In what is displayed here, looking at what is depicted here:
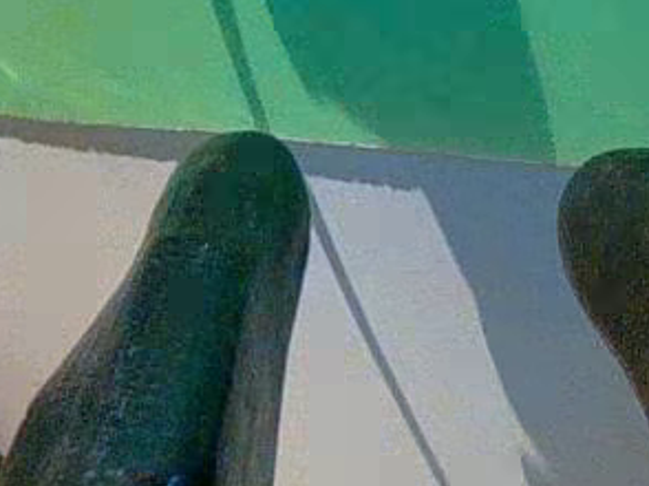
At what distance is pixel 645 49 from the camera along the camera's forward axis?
233 mm

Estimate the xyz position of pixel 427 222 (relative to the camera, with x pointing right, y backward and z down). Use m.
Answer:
(0.039, -0.345, -0.008)

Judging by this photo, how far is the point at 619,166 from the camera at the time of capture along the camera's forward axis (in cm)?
9.4

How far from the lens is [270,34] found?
306 mm

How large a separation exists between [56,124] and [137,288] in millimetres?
390

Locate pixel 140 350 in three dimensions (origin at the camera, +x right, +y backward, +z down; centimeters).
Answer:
(-1.3, -6.5, 0.8)

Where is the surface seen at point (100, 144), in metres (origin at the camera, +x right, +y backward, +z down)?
(-0.108, -0.427, -0.047)

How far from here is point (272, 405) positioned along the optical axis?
0.083 m

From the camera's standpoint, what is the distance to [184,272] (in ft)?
0.233

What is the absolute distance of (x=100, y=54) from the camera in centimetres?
36.9

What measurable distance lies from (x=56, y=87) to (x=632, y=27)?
0.271 metres

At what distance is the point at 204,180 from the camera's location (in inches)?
3.44

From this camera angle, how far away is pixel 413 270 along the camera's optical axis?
372 millimetres

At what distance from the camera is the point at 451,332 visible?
39.0cm

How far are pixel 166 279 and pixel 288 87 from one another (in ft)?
0.841

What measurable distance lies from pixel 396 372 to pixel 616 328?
350 mm

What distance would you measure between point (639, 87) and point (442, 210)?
107 mm

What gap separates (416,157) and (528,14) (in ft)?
0.279
